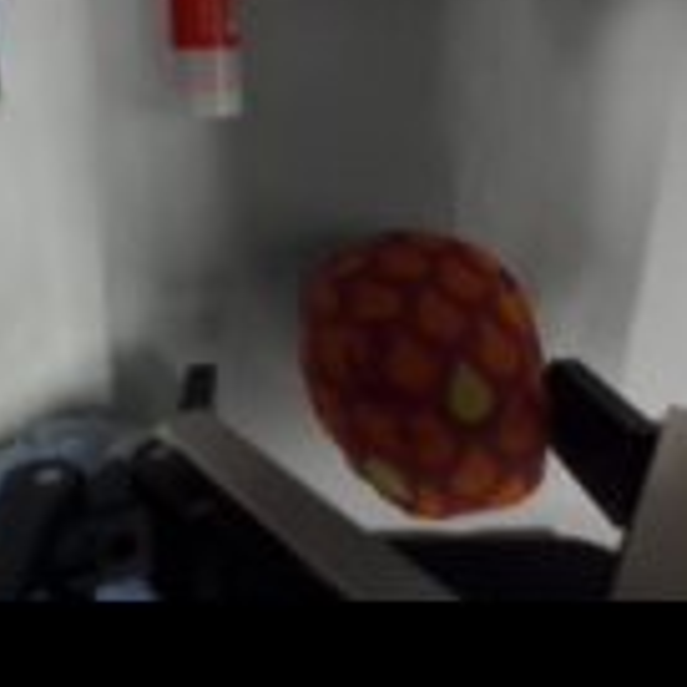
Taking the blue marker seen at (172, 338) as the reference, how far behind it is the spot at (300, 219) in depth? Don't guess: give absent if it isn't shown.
absent

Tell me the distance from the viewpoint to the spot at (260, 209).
It's 0.157m away.

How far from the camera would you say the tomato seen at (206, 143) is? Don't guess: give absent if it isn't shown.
absent

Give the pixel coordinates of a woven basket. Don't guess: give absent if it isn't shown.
absent

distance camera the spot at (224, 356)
0.172m.

